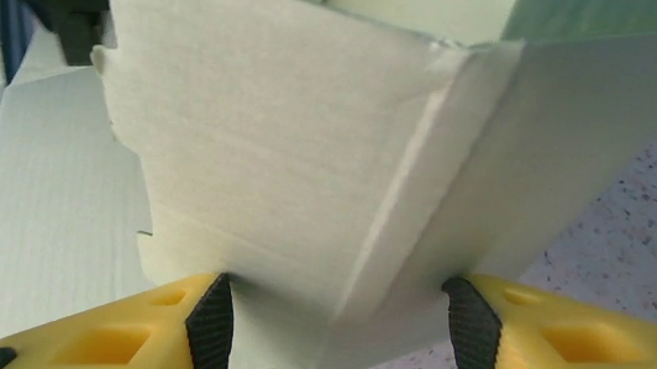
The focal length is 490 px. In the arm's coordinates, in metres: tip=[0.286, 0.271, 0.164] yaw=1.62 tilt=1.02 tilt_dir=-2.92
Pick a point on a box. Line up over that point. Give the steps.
Box: at (308, 126)
Spot straight below the gripper: (341, 297)
Gap right in the picture ≈ 0.007 m (measured parallel to the ground, though from here the point appears left of the landing spot)
Gap up in the picture ≈ 0.016 m
Picture right, in the arm's axes = (cos(yaw), sin(yaw)) = (cos(1.62), sin(1.62)) = (-0.049, 0.999)
Picture up, in the arm's axes = (-sin(yaw), cos(yaw)) = (-0.999, -0.049)
Move = gap right · picture right + gap up · picture up = 0.007 · (-0.049, 0.999) + 0.016 · (-0.999, -0.049) = (-0.016, 0.006) m
Target = tip + move = (0.286, 0.271) + (-0.016, 0.006) = (0.270, 0.277) m
Length of the move = √((-0.016)² + 0.006²) = 0.017 m
Lined up before moving (within 0.02 m)? 0.017 < 0.02, so yes
